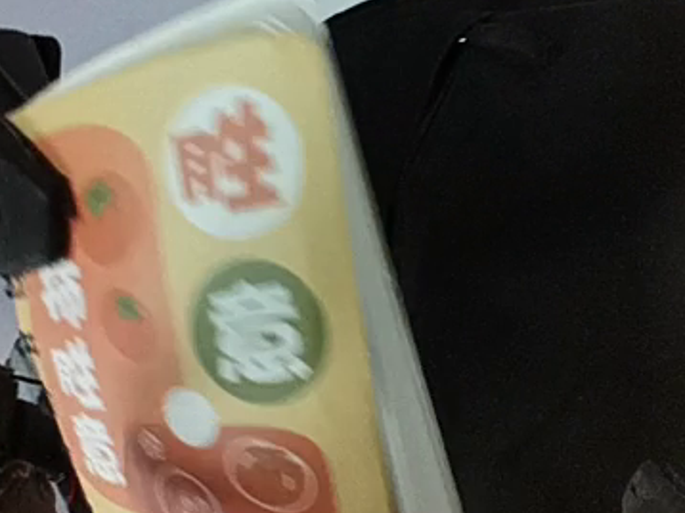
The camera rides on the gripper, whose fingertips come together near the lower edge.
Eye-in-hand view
Checking alignment with the book seen at (236,366): does the arm go left or right?
1) left
2) right
1) left

Camera frame question: should the TCP go up or down to point at the book seen at (236,366)?
1) up
2) down
1) up

How far away does the book seen at (236,366) sit from the point where this was shot?
1) 5 inches
2) 3 inches
2) 3 inches

